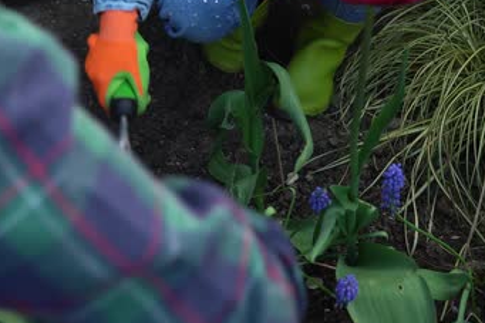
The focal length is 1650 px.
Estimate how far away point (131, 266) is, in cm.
127.6
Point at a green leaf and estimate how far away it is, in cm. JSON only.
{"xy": [251, 54], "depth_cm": 216.1}
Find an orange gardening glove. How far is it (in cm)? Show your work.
Position in the image: (118, 60)
Edge pixels: (113, 10), (140, 113)
Span in the image = √((140 - 113)² + (113 - 10)²) = 106 px
Physical span ≈ 15.1 cm
Distance from the camera = focal length × physical span / span in the image = 1650 × 15.1 / 106 = 235.0 cm
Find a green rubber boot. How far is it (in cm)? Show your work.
Position in the image: (320, 60)
Edge pixels: (303, 110), (333, 16)
Span in the image = √((333 - 303)² + (110 - 16)²) = 99 px
Physical span ≈ 15.7 cm
Distance from the camera = focal length × physical span / span in the image = 1650 × 15.7 / 99 = 261.7 cm
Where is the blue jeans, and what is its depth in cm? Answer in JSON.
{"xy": [216, 2], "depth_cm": 252.7}
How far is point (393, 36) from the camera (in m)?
2.737
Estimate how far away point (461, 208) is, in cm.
250.4
